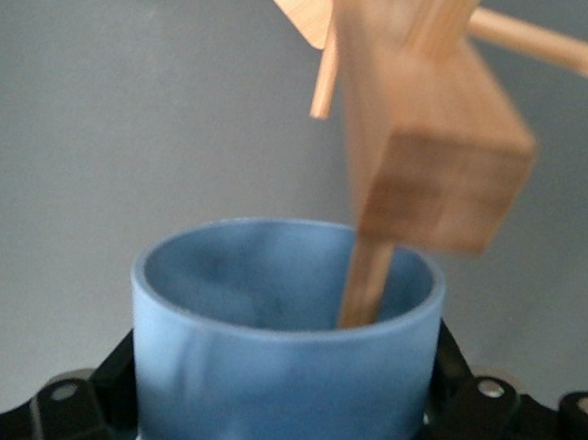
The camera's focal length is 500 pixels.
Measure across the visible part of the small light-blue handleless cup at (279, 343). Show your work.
Real span ≈ 6.6 cm
Opposite edges: (135, 343), (435, 343)
Span in the image = 435 - 135 = 300 px
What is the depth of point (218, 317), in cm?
15.0
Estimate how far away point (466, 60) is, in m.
0.104
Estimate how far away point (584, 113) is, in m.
0.457
